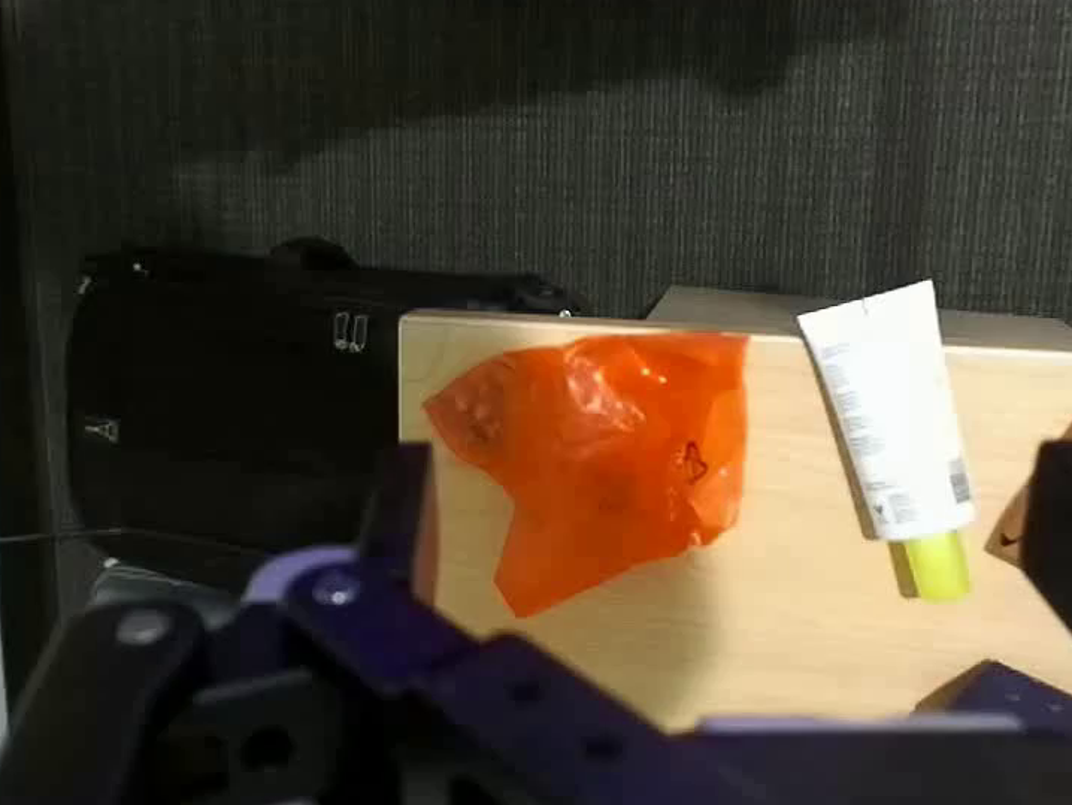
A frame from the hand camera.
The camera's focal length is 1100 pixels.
<question>Could a parallel gripper set to 3.3 in close around the bottle at 895,421? True or false?</question>
<answer>True.</answer>
<question>How long is it, the bottle at 895,421? [inches]</question>
<answer>Approximately 5.0 in.</answer>
<question>What is the direct line distance between the crumpled orange packet at 602,453 and the bottle at 895,421? [inches]</question>
<answer>Approximately 4.7 in.</answer>
